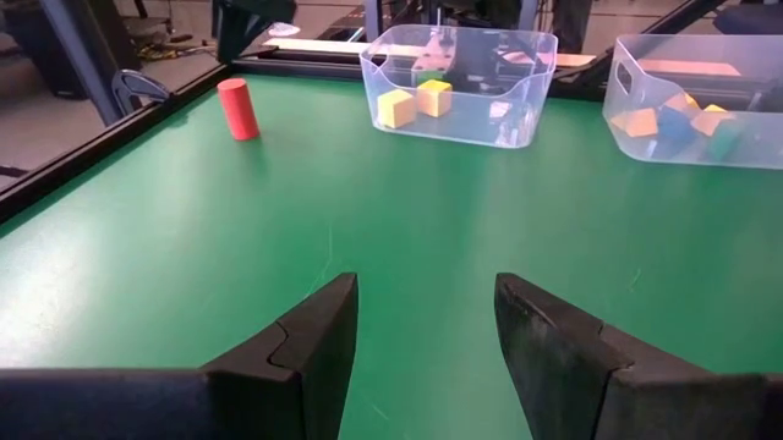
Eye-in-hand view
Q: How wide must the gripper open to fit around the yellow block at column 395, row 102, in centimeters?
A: Something like 4.0 centimeters.
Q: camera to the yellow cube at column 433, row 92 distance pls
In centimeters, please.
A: Roughly 39.4 centimeters.
